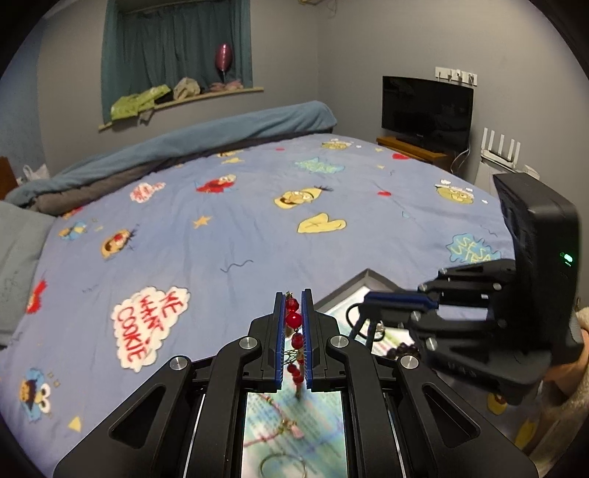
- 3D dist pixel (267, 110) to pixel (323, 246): 101 centimetres
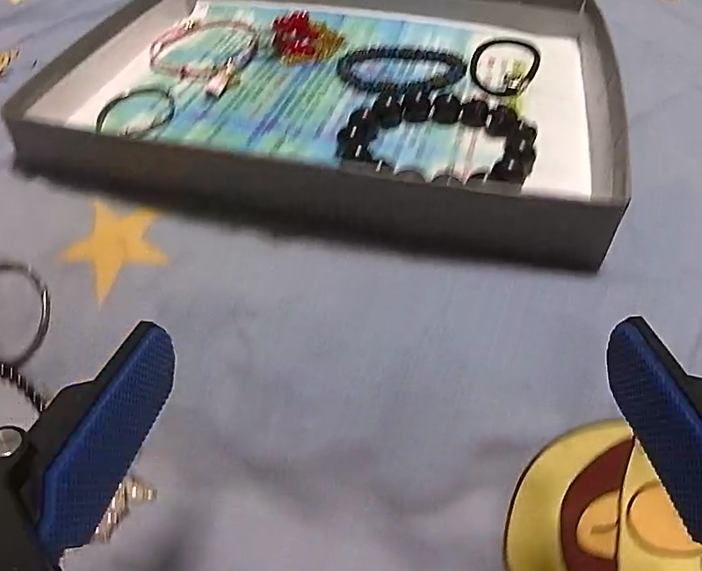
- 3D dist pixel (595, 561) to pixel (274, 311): 14 centimetres
